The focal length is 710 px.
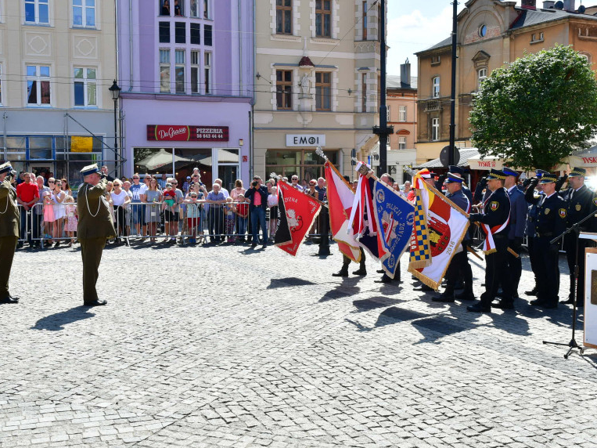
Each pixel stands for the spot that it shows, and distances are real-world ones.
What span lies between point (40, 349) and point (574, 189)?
7946 millimetres

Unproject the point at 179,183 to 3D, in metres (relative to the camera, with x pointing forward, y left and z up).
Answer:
(34.58, 5.80, 1.97)

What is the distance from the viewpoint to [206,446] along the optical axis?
504 cm

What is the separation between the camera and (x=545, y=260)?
35.1 ft

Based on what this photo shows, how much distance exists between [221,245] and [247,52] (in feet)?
62.4

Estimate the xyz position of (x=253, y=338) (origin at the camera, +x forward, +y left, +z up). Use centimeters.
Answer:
(821, 52, -131)

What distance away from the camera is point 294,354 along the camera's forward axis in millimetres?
7542

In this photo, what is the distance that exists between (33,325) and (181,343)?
221 cm

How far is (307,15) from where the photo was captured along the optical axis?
3723 centimetres

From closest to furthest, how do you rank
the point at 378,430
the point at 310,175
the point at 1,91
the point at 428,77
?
1. the point at 378,430
2. the point at 1,91
3. the point at 310,175
4. the point at 428,77

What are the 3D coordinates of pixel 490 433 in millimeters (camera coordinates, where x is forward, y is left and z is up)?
(5382, -1423, -1549)

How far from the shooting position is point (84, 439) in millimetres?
5114

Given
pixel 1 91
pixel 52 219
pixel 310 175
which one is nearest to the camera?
pixel 52 219

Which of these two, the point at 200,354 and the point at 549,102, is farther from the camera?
the point at 549,102

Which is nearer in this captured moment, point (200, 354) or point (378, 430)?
point (378, 430)

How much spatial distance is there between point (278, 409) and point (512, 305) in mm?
5661

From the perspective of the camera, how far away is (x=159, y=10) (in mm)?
34055

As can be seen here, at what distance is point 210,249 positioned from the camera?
18194 mm

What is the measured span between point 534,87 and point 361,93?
16.0 meters

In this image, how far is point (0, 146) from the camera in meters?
31.1

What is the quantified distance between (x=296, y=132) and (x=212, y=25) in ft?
22.5

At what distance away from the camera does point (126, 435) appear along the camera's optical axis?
5.21 meters

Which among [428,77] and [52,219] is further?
[428,77]
